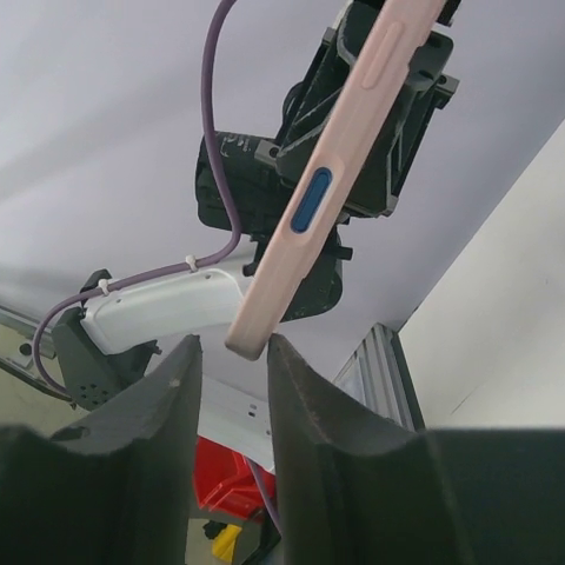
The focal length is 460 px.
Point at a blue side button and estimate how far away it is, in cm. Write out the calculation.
Position in the image: (321, 179)
Opposite edges: (295, 232), (326, 170)
Apparent size = sqrt((326 - 295)^2 + (232 - 170)^2) = 69 px
Real size: about 1.9 cm
Distance = focal length * real size / apparent size = 460 * 1.9 / 69 = 12.7 cm
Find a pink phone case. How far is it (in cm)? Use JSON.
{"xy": [405, 22], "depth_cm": 11.0}
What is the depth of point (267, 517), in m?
0.847
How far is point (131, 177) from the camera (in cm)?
71.3
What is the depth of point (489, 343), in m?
0.512
